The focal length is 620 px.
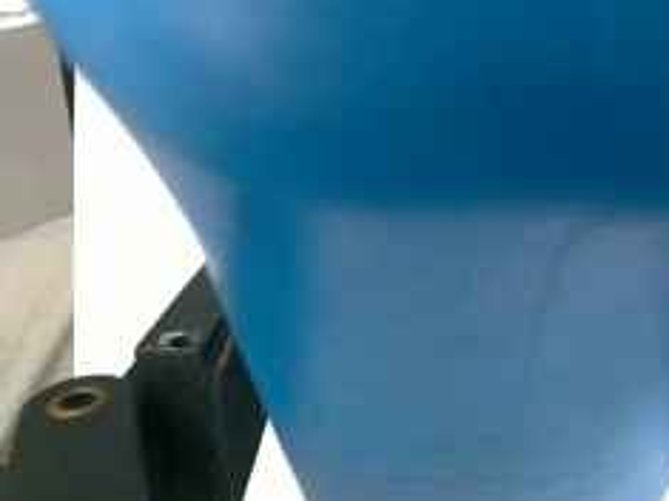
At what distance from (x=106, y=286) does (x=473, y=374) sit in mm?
188

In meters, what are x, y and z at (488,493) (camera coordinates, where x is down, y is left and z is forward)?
(0.030, -0.019, 0.075)

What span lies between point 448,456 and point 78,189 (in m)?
0.226

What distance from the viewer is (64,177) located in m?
1.225

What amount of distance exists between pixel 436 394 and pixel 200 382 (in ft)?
0.103

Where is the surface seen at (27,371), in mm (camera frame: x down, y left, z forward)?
(73, 184, 393)

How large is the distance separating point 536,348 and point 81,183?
9.41 inches

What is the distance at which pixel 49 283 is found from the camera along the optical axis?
0.411 meters

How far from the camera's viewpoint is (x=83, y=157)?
10.67 inches

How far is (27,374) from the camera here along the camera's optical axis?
0.393 metres

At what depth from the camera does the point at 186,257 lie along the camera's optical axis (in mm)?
227

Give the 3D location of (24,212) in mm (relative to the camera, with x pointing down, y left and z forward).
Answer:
(-70, 559, 1182)

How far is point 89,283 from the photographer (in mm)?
227

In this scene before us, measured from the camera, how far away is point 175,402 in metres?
0.080

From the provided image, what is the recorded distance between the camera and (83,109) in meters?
0.294

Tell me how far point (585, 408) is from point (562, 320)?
15 mm

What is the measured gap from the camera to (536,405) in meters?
0.063
